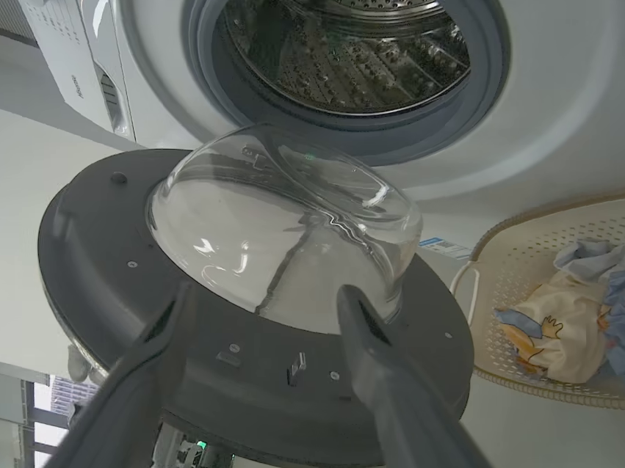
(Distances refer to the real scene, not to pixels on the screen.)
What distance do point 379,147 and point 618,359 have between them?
0.362 metres

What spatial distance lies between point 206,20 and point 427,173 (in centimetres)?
34.0

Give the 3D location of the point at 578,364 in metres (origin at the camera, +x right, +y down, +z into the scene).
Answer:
(0.313, 0.155, 0.473)

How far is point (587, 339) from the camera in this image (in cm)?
48.0

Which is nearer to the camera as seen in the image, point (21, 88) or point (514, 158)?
point (514, 158)

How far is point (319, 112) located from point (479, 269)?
0.332 m

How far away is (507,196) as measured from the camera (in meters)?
0.507

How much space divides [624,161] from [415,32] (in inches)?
13.02

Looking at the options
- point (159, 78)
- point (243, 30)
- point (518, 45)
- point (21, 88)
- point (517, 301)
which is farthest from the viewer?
point (21, 88)

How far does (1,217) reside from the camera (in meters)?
1.116

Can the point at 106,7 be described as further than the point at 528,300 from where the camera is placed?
No

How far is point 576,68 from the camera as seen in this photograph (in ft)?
1.017

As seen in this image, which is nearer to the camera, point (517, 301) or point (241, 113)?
point (241, 113)

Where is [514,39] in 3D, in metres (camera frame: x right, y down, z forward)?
(0.156, -0.151, 0.304)

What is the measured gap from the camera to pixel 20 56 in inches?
46.40

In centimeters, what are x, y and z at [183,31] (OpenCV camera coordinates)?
(-12.9, -20.4, 34.8)

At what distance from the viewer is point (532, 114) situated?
37.6cm

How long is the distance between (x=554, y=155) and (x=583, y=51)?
0.438 ft

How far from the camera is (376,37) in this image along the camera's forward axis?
60.1 centimetres

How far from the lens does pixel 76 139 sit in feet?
3.302

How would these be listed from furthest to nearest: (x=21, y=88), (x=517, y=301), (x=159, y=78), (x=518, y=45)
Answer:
1. (x=21, y=88)
2. (x=517, y=301)
3. (x=159, y=78)
4. (x=518, y=45)

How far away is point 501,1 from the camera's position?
27.5 centimetres

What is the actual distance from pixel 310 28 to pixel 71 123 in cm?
82.0
